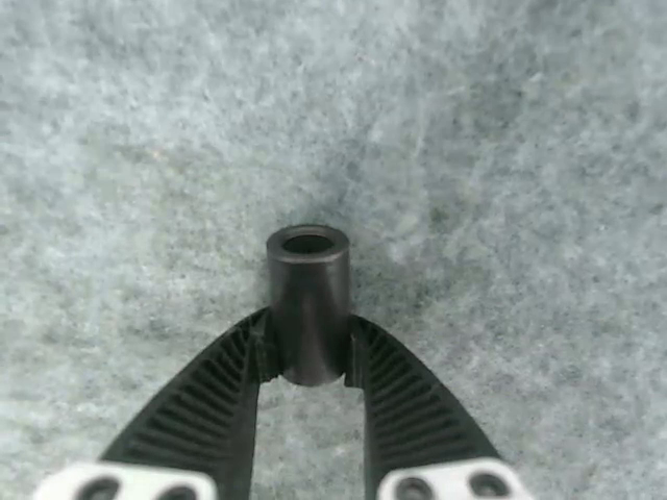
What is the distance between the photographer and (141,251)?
0.390 feet

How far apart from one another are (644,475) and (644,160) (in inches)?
3.70

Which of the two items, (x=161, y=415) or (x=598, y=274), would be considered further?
(x=598, y=274)

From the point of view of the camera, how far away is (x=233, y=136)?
0.367 ft

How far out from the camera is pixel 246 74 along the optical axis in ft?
0.355

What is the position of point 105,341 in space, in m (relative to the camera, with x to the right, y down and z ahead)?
(-0.063, 0.024, 0.125)

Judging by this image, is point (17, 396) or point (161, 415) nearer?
point (161, 415)

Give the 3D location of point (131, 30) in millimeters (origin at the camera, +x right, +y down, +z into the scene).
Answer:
(-47, -49, 106)

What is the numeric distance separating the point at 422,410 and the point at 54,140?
0.339 feet

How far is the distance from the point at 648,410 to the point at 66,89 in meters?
0.174

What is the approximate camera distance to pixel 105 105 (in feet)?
0.360

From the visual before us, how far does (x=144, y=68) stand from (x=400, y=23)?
5.9 cm

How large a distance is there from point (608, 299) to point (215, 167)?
10.6 centimetres

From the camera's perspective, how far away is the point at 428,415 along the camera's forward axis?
0.090 metres

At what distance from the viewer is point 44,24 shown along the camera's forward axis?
0.344 feet

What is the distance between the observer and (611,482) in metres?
0.140

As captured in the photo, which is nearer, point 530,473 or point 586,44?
point 586,44

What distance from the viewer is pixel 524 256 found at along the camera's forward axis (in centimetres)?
12.0

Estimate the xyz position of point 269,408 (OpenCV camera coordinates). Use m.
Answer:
(-0.020, 0.044, 0.130)

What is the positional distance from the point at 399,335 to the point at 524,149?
56 millimetres

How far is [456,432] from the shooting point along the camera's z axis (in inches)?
3.38
